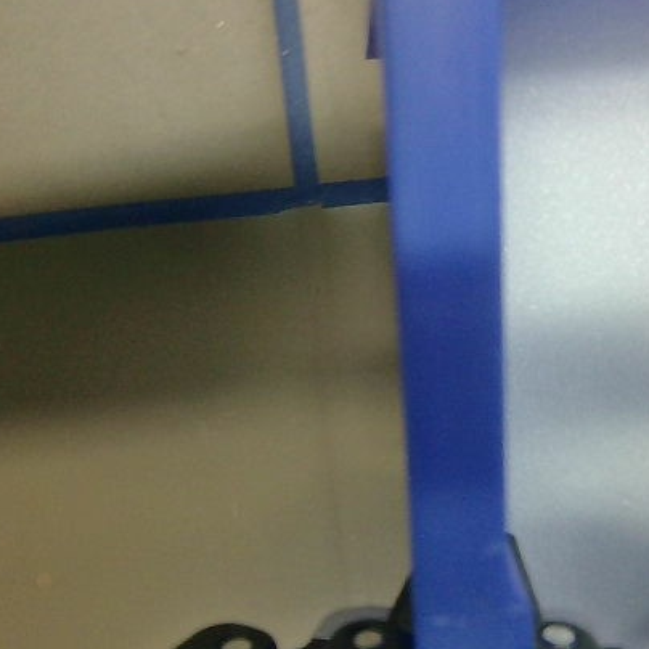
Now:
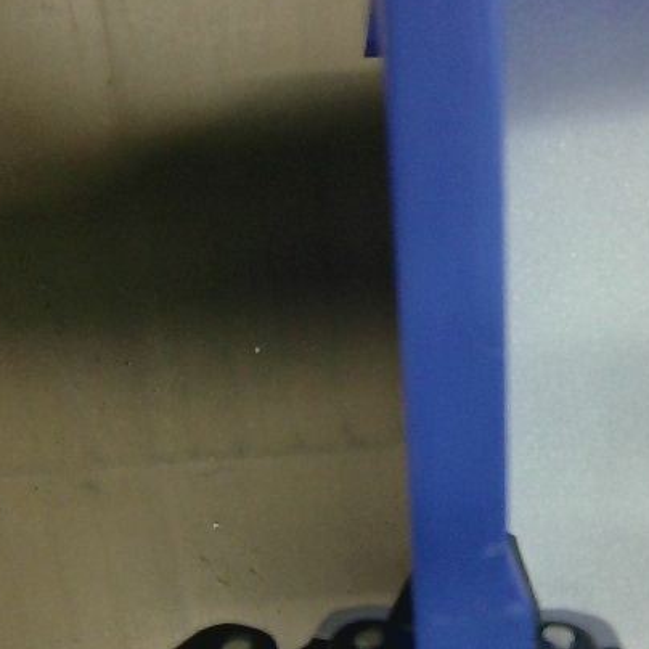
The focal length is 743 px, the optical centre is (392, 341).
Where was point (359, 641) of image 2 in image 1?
on the gripper
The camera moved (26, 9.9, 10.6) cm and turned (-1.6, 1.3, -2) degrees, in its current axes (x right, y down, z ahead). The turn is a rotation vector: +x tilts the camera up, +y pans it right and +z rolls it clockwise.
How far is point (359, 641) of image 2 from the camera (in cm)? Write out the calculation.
Same point in image 1: it moves with the camera, so can't triangulate
Depth by eye ≈ 11.1 cm
